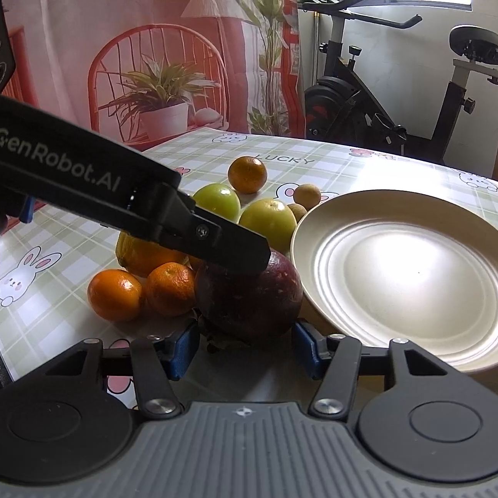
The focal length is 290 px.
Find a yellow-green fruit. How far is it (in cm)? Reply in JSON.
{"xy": [270, 219], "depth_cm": 20.5}
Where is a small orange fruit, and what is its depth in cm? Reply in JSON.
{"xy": [114, 293], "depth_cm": 17.1}
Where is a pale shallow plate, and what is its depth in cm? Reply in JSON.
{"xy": [387, 264], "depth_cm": 19.6}
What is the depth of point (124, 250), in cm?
19.3
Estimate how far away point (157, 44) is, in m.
0.58
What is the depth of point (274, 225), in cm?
20.5
